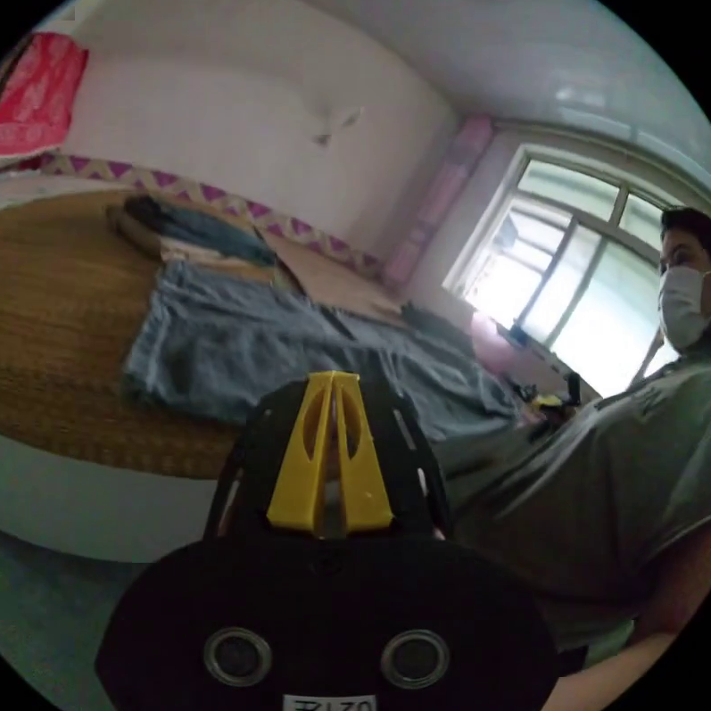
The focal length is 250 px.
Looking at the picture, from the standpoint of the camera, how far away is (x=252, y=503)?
0.195 feet

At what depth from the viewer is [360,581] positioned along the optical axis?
0.040 meters

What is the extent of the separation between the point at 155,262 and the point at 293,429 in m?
0.479

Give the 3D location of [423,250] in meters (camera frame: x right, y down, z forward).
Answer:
(0.633, -0.971, 2.191)

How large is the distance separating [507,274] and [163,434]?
2.328 meters

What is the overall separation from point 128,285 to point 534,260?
2.310 m

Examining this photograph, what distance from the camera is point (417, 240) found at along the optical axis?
84.94 inches

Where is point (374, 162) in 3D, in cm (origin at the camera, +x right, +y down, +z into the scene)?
(18.7, -165.2, 181.5)

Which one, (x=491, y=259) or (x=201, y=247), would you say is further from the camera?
(x=491, y=259)

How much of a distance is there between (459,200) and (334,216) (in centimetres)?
111.2

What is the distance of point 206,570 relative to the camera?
1.44 inches

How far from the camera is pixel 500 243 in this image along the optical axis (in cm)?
187.3

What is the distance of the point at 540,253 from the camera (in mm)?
1595

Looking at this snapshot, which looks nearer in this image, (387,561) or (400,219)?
(387,561)

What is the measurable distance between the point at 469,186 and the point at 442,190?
0.797 feet

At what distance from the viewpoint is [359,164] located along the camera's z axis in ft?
5.852

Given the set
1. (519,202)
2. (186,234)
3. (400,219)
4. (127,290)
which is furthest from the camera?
(400,219)

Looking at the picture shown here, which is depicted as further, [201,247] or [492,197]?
[492,197]

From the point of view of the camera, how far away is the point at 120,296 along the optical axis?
0.782ft

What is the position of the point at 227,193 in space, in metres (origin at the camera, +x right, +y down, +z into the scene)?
(-0.913, -1.212, 1.487)

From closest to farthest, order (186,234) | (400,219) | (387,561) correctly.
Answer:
1. (387,561)
2. (186,234)
3. (400,219)

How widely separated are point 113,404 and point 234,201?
1976 mm

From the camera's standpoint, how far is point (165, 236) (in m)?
0.352
